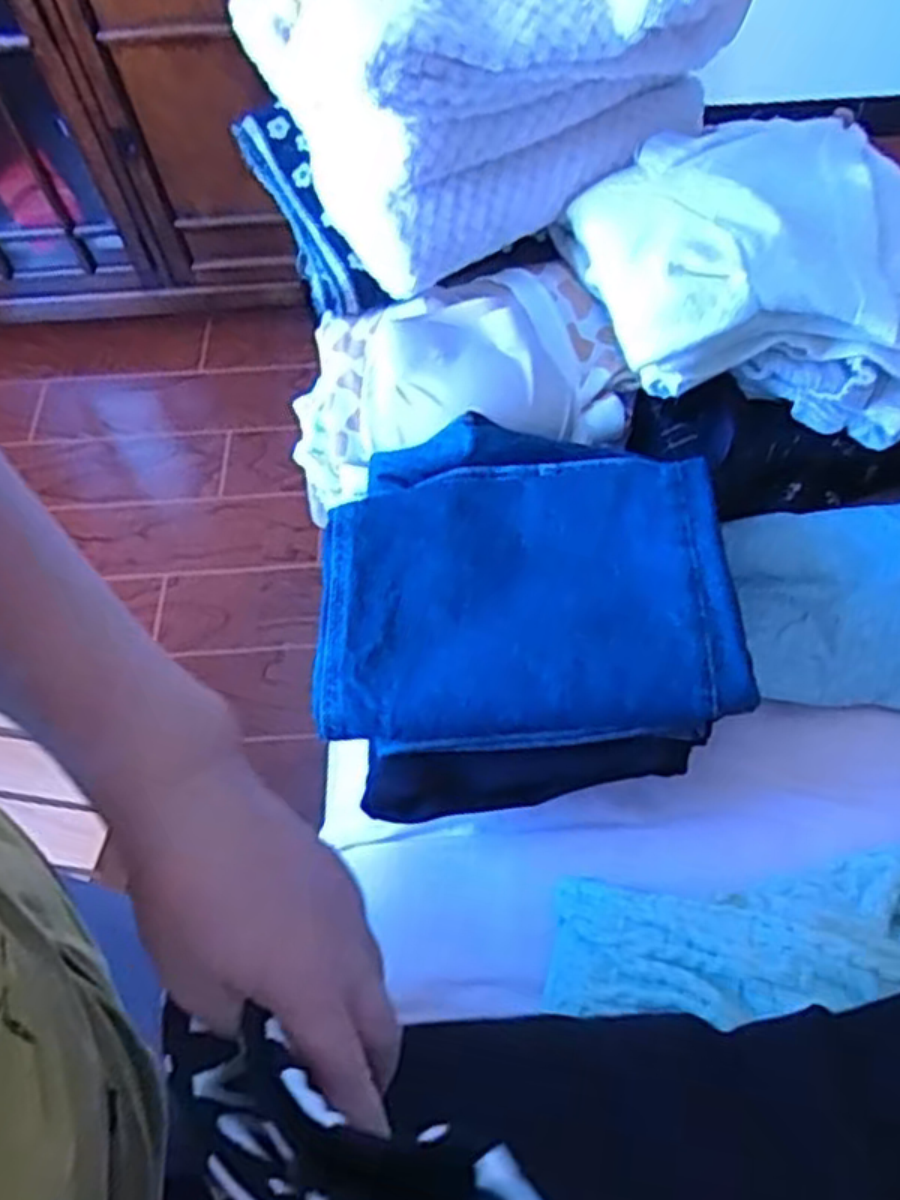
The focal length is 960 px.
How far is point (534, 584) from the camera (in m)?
0.629
